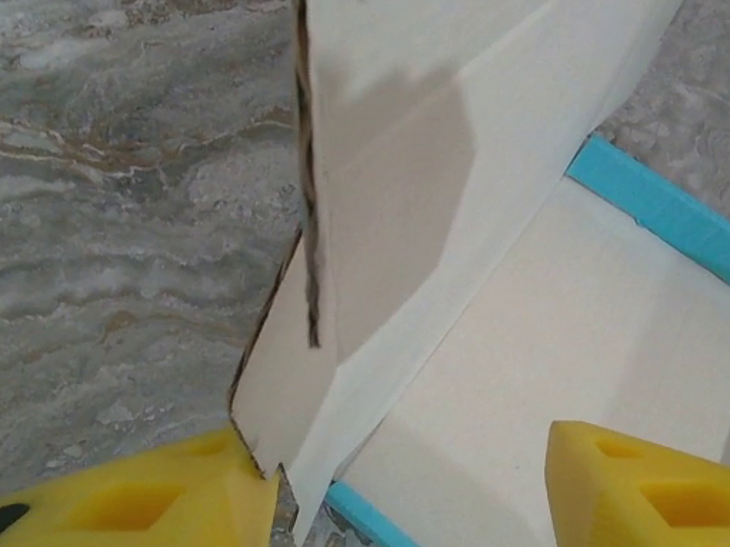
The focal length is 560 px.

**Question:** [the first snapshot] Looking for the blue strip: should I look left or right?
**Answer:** right

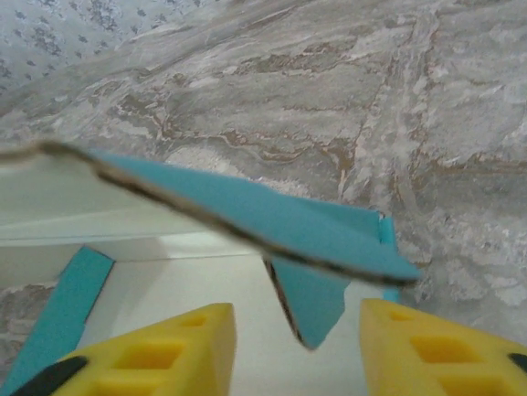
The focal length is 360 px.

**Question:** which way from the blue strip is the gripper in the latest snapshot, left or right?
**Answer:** right

